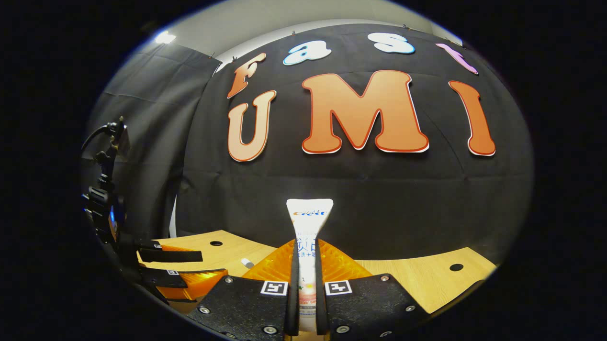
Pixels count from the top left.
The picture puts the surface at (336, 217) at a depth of 16in.
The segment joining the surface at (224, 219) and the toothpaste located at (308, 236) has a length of 25in.
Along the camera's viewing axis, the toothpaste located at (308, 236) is 5in out.
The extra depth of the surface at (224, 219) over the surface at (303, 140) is 7in.
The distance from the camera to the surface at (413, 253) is 12in.
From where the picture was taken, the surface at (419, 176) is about 12in away.
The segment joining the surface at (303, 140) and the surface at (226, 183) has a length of 17in.
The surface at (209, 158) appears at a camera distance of 26in.
